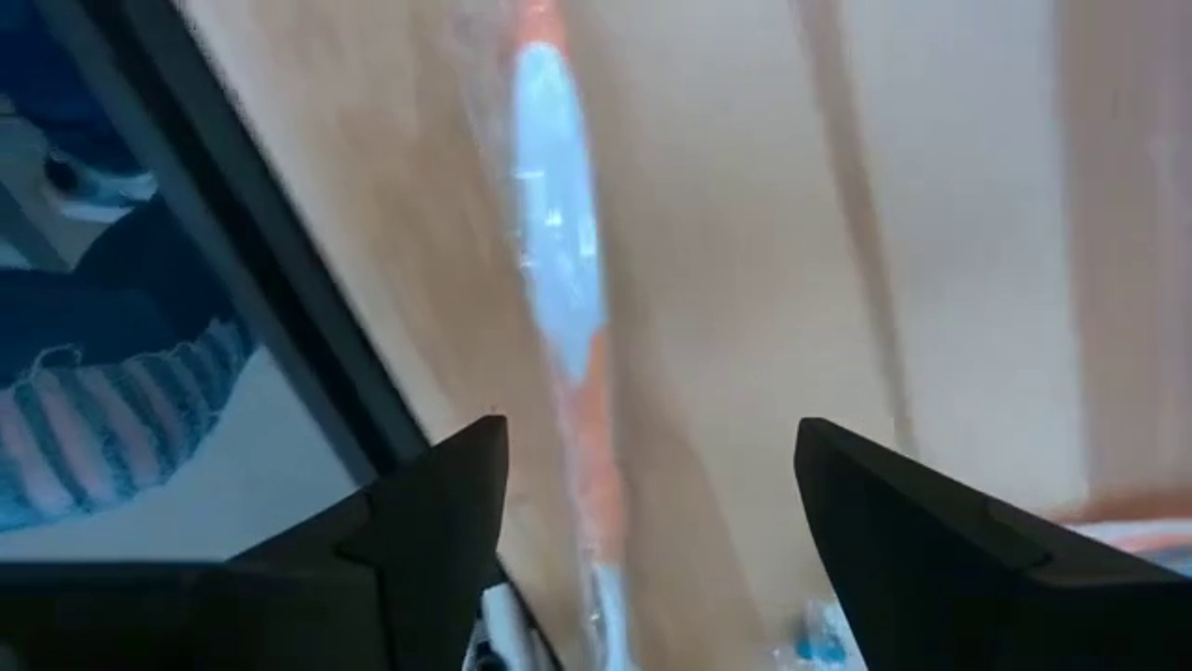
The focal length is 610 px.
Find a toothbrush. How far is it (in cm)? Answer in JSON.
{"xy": [552, 168], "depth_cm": 11.0}
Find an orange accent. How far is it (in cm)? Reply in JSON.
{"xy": [598, 478], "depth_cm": 13.5}
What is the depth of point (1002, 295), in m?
0.126
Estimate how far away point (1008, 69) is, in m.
0.109
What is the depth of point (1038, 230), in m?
0.121
